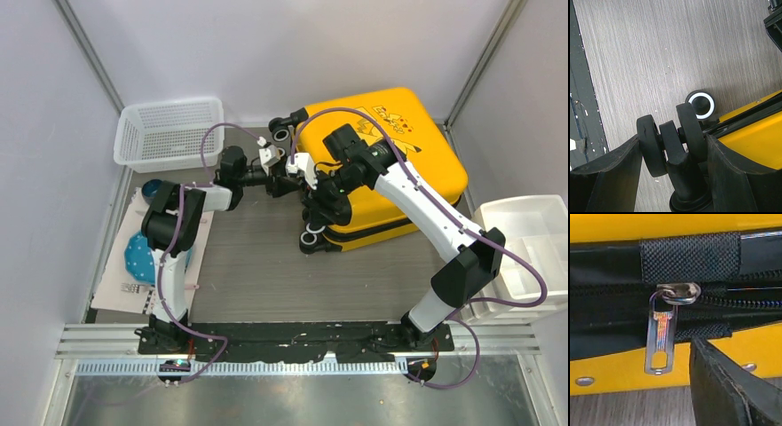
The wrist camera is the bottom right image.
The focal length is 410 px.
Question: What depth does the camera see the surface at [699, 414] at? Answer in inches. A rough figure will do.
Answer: Depth: 5 inches.

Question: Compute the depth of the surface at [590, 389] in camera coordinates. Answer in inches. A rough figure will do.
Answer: It's 9 inches away.

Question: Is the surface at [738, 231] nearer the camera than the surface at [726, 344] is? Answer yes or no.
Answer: yes

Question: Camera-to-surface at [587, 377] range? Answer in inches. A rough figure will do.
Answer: It's roughly 8 inches from the lens.

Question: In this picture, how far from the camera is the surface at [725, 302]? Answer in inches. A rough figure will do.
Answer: Its depth is about 6 inches.

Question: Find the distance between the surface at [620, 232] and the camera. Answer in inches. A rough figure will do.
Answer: 5 inches or so.

